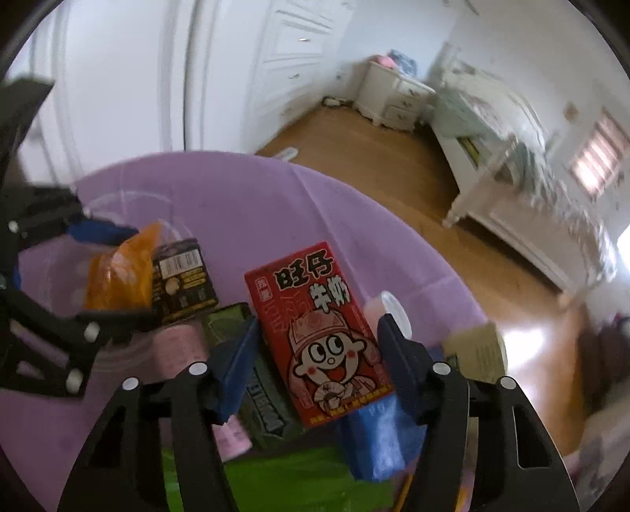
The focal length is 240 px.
Q1. I want to know how far the point at <216, 198> is from the camera. In centimeters, please.
A1. 18.5

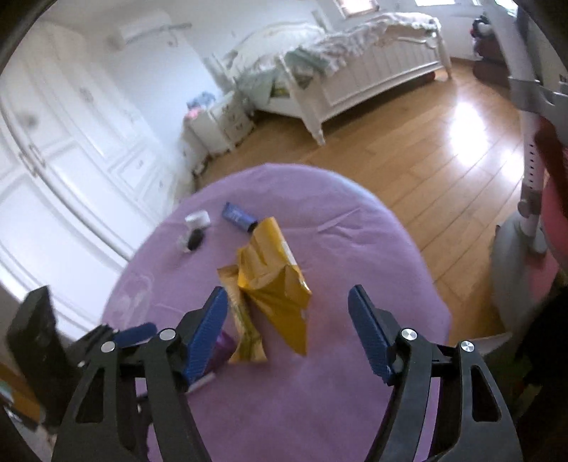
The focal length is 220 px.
Q2. I want to know how far the point at <391, 242> is from the camera. In centimeters, please.
A2. 15.8

